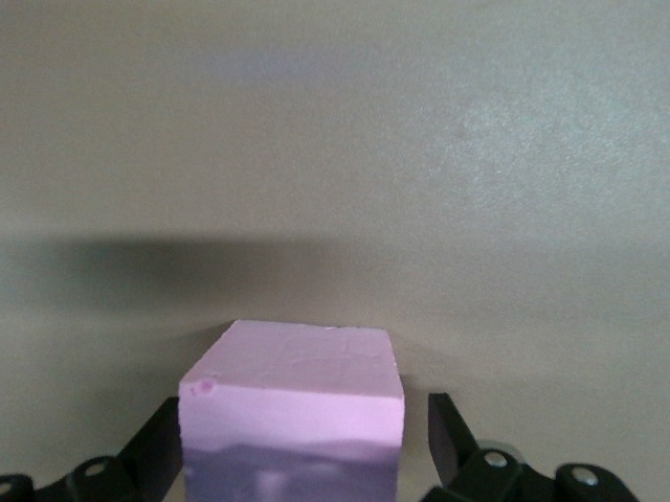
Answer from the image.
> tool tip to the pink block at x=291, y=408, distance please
5.6 centimetres.
